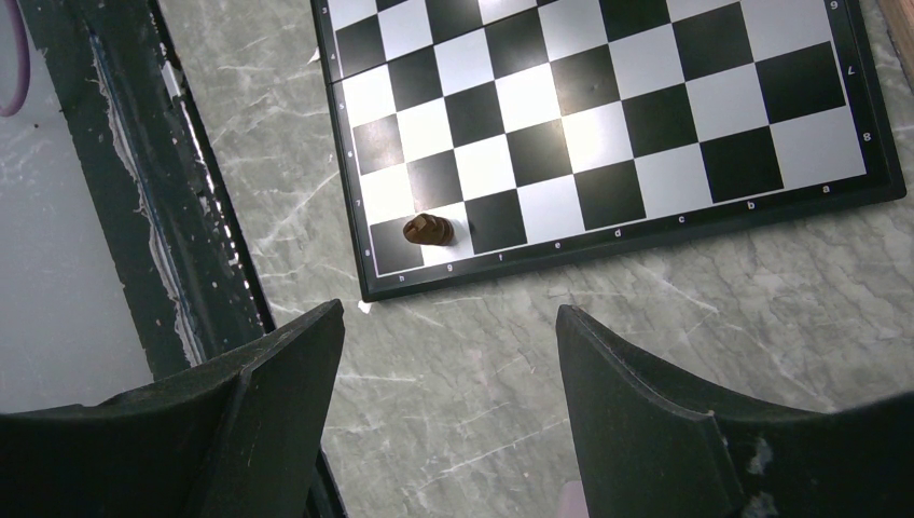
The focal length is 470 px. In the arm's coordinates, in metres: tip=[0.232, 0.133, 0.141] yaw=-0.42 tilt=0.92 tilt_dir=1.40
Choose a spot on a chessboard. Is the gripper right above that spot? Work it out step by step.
Chessboard: at (595, 126)
Where the gripper would land: (528, 291)
Error right in the picture ≈ 0.040 m
Error up in the picture ≈ 0.089 m
Picture right, in the arm's axes = (cos(yaw), sin(yaw)) = (cos(-0.42), sin(-0.42)) = (0.913, -0.408)
Picture up, in the arm's axes = (-sin(yaw), cos(yaw)) = (0.408, 0.913)
Move = error right · picture right + error up · picture up = 0.040 · (0.913, -0.408) + 0.089 · (0.408, 0.913) = (0.073, 0.065) m
New position = tip + move = (0.232, 0.133) + (0.073, 0.065) = (0.305, 0.198) m
Length of the move = √(0.073² + 0.065²) = 0.098 m
Lined up (within 0.02 m)? 0.098 ≥ 0.02, so no
